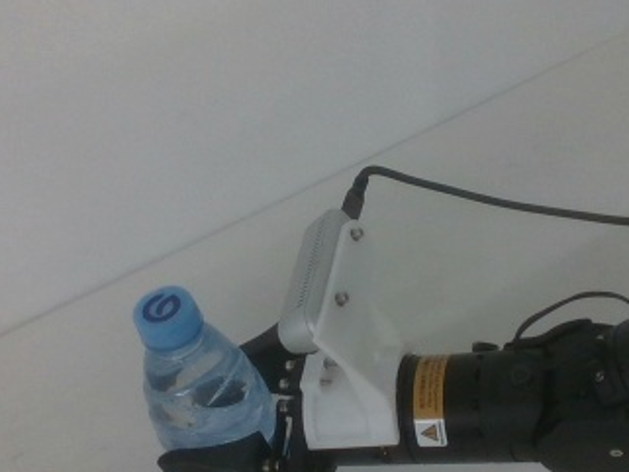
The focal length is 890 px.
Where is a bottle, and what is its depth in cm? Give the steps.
Pixel: (196, 384)
Endpoints: (143, 374), (248, 360)
Apparent span = sqrt((248 - 143)^2 + (374 - 360)^2) = 106 px
True span: about 5.3 cm
Distance = focal length * true span / apparent span = 890 * 5.3 / 106 = 44.5 cm
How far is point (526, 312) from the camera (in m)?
0.643
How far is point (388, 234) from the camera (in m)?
0.719
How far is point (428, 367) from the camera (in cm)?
43.3
